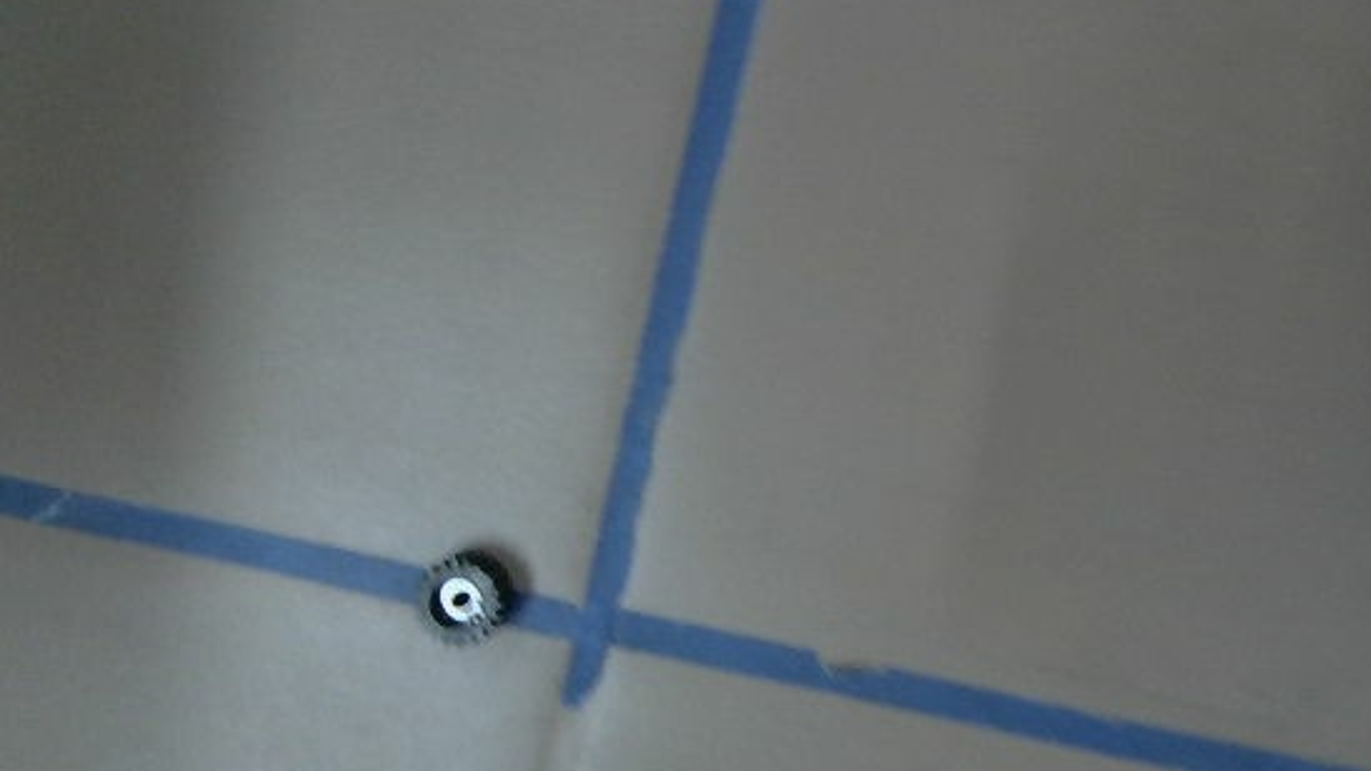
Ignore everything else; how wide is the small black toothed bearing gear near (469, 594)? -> 2.3 cm
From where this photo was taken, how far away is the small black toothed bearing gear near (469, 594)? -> 28.6 cm
